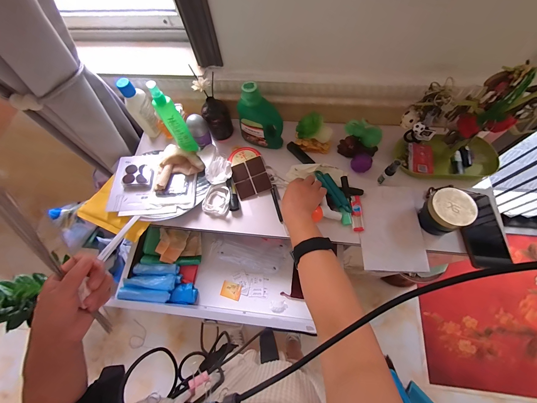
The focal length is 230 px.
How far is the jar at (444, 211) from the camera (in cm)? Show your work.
Endpoints: (417, 213), (478, 213)
Physical size: about 12.5 cm
Size in pixels = 478 - 417 = 61 px
Distance from the camera = focal length * physical size / size in pixels = 230 * 12.5 / 61 = 47.1 cm
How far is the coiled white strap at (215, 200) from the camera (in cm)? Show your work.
Endpoints: (216, 185), (216, 217)
Physical size: about 7.7 cm
Size in pixels = 217 - 185 = 32 px
Distance from the camera = focal length * physical size / size in pixels = 230 * 7.7 / 32 = 55.3 cm
